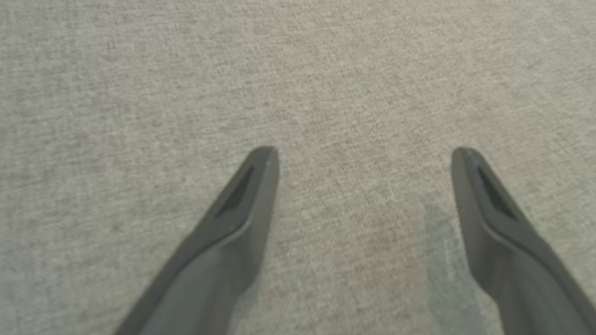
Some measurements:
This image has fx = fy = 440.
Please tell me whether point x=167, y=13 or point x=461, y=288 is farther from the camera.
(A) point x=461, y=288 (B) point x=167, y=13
B

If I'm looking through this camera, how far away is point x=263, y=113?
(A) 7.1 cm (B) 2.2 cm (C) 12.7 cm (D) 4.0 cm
C

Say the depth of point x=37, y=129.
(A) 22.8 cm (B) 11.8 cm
B

